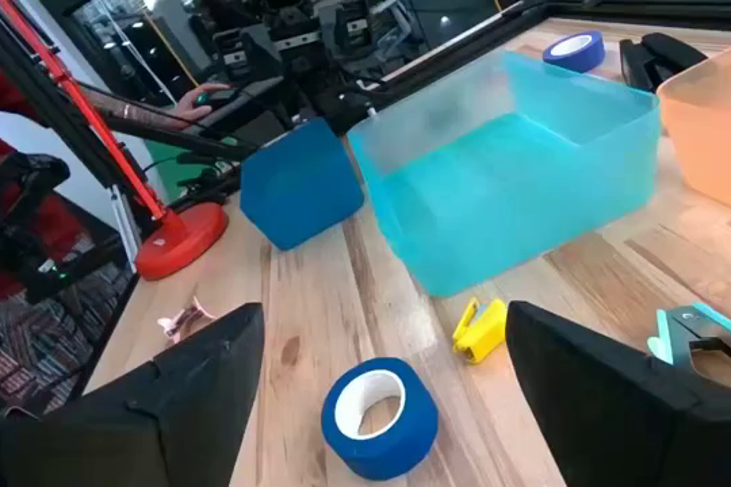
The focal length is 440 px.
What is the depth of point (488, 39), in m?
0.703
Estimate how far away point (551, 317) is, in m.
0.095
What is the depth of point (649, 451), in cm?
6.4
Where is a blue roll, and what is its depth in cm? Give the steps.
Location: (383, 453)
Edge pixels: (336, 452), (424, 386)
Apparent span = √((424 - 336)² + (452 - 386)²) = 110 px
True span ≈ 6.0 cm
Distance from the camera = focal length · true span / apparent span = 440 · 6.0 / 110 = 24.0 cm
